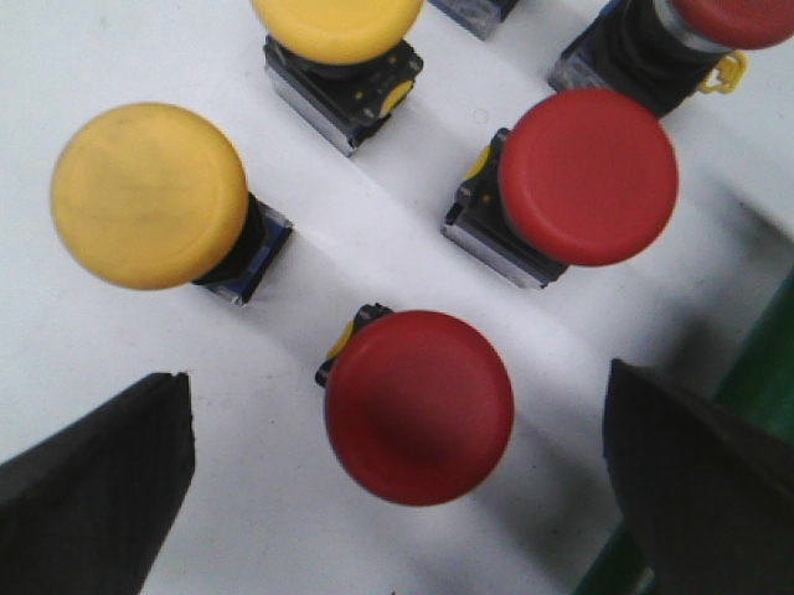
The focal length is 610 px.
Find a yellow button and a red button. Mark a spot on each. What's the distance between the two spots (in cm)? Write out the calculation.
Yellow button: pixel (150, 191), depth ≈ 12.1 cm
Red button: pixel (417, 389), depth ≈ 12.1 cm
Difference across the image ≈ 6.6 cm
Depth difference = 12.1 - 12.1 = 0.0 cm
Straight-line distance = √(difference across the image² + depth difference²) = √(6.6² + 0.0²) = 6.6 cm
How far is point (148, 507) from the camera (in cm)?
8.6
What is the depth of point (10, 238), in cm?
19.0
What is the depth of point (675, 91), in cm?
17.4
